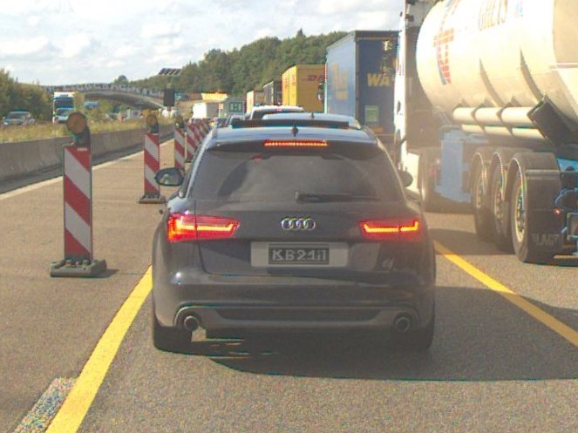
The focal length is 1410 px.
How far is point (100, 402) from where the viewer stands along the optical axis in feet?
25.0

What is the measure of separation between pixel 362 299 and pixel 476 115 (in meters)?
10.6

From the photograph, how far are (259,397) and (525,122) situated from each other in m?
8.72

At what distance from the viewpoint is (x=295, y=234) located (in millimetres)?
8412

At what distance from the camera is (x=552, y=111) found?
14.6m

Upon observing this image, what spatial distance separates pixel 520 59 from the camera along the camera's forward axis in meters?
15.5

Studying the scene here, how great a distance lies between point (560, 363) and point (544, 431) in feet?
6.57

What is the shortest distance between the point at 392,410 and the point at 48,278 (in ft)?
21.6

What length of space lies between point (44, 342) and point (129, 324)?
105 centimetres

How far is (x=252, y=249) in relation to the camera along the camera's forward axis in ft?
27.7

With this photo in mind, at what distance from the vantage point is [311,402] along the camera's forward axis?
772 cm

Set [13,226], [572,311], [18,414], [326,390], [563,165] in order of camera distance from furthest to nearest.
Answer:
[13,226]
[563,165]
[572,311]
[326,390]
[18,414]

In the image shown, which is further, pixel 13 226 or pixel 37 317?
pixel 13 226

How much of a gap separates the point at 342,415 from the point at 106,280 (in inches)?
261

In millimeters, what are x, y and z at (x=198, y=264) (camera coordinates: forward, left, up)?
(8495, 545, -274)

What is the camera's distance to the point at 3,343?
31.5 ft

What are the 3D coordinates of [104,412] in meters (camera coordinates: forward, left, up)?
(7.38, 0.96, -0.96)

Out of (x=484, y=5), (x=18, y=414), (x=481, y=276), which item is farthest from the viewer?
(x=484, y=5)

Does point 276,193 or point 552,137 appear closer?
point 276,193

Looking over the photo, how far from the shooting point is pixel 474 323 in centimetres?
1070

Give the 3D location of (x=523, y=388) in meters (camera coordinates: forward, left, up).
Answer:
(8.20, -1.35, -0.94)

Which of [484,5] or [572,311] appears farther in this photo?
[484,5]

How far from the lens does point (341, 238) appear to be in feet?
27.9
